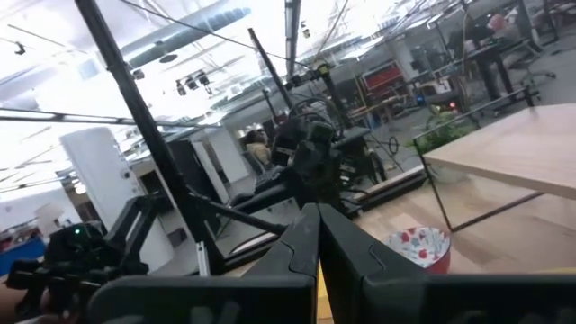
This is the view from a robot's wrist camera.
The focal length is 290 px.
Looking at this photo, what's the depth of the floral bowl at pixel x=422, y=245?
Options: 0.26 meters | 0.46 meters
0.46 meters
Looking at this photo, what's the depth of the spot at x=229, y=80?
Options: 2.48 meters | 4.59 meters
4.59 meters
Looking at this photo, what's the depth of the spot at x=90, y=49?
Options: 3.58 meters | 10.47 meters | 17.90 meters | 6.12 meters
3.58 meters
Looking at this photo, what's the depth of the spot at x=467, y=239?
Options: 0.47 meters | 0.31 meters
0.47 meters
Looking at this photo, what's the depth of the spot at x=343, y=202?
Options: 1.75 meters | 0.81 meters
0.81 meters
